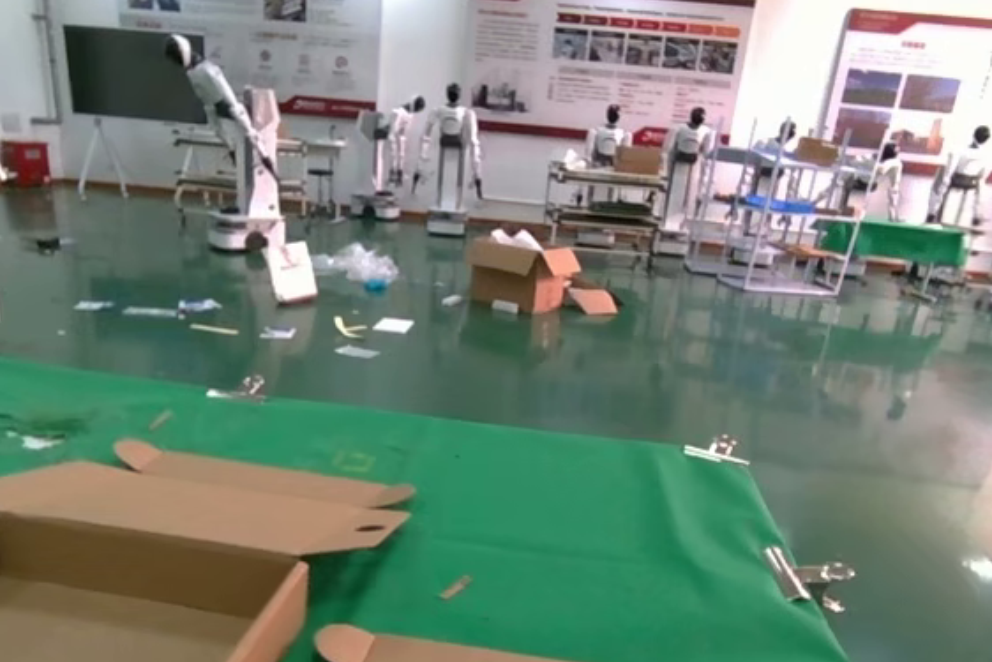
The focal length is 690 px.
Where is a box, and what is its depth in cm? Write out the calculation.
Position in the image: (509, 272)
Endpoints: (471, 271), (566, 282)
Size in the image = sqrt((566 - 471)**2 + (282 - 271)**2) = 96 px
Physical size ~ 63.4 cm
Depth = focal length * physical size / size in the image = 690 * 63.4 / 96 = 455.7 cm
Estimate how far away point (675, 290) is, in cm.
555.4
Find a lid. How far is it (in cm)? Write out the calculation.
Position in the image: (143, 458)
Endpoints: (116, 453), (401, 501)
Size in the image = sqrt((401 - 116)**2 + (501 - 453)**2) = 289 px
Physical size ~ 29.3 cm
Depth = focal length * physical size / size in the image = 690 * 29.3 / 289 = 70.0 cm
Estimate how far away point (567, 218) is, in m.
6.33
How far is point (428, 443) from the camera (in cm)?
80.0
